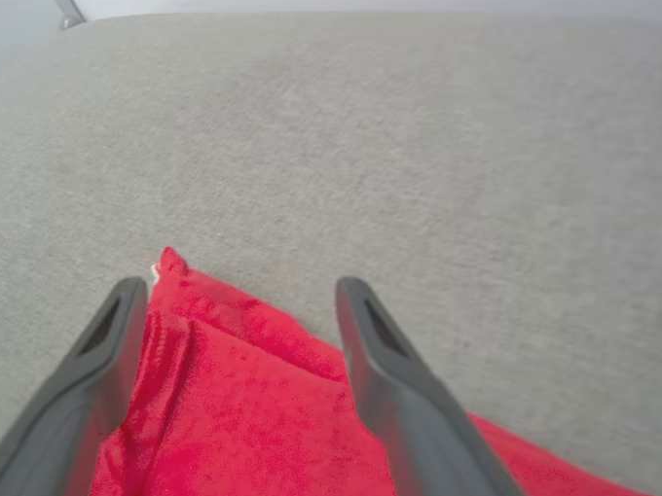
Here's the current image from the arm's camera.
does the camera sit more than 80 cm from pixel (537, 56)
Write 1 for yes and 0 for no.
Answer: 0
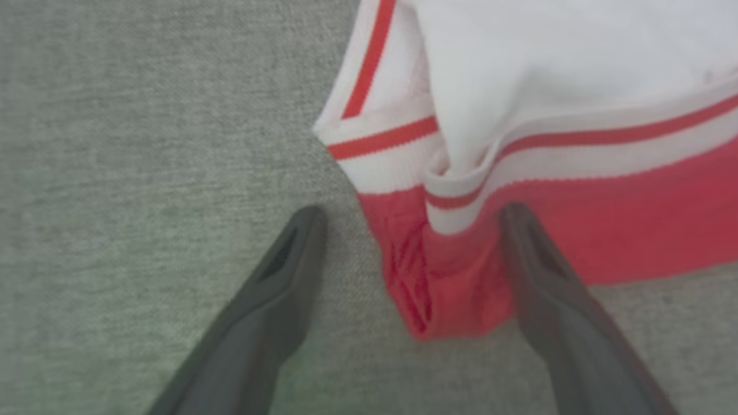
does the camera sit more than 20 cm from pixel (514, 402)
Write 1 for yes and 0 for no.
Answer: 0
